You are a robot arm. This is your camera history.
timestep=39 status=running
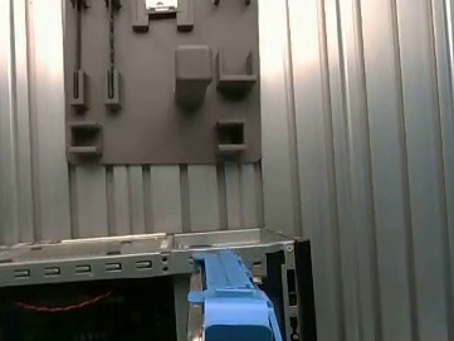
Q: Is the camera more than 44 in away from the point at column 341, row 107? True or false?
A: false
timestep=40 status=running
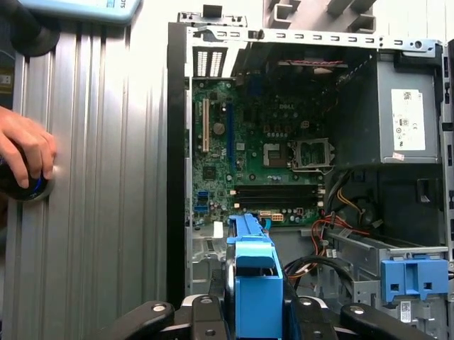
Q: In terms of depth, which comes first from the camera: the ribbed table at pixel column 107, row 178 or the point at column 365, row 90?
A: point at column 365, row 90
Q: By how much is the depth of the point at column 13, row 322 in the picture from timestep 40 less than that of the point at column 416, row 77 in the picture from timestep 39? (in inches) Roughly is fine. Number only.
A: 5
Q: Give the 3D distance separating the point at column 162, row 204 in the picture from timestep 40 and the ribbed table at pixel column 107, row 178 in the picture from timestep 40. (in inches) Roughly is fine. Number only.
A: 4
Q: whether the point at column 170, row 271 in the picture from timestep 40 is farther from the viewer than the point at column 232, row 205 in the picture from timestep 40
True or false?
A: false
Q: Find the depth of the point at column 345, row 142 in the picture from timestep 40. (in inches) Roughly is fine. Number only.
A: 17
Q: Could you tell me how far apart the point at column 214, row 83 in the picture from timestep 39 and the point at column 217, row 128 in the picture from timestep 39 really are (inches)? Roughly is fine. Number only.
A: 2
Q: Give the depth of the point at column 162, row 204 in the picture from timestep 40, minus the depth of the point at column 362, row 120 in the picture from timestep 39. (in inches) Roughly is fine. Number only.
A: -3
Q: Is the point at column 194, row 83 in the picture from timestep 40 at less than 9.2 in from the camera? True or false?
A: false
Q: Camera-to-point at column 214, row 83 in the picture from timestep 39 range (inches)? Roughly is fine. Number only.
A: 21
